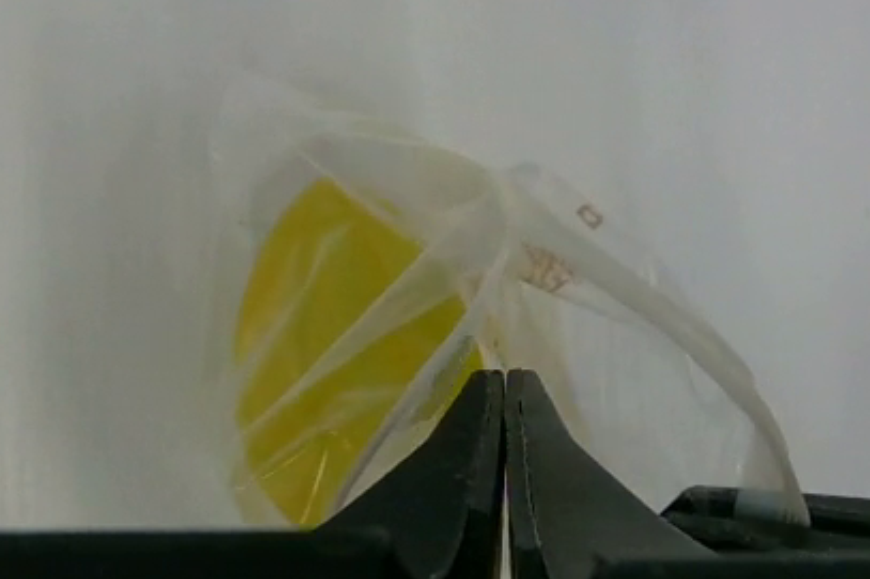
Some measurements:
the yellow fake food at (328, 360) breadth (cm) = 5.1
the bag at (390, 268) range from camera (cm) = 23.4
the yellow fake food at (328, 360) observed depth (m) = 0.226
